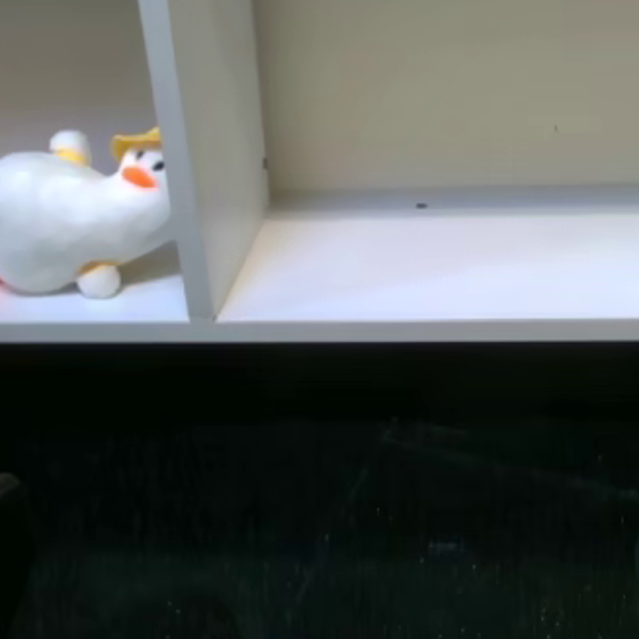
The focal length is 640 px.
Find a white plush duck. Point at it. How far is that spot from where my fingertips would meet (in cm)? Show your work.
Where the fingertips would meet: at (343, 485), depth: about 9.8 cm
White plush duck: at (69, 221), depth: about 35.1 cm
Ahead = object depth - fingertip depth = 35.1 - 9.8 = 25.3 cm
Right of the fingertips: about -15.0 cm
Down from the fingertips: about -7.0 cm
Distance = sqrt(ahead^2 + right^2 + down^2) = sqrt(25.3^2 + (-15.0)^2 + (-7.0)^2) = 30.2 cm
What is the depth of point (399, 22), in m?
0.445
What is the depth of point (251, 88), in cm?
43.4
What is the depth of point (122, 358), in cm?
40.8
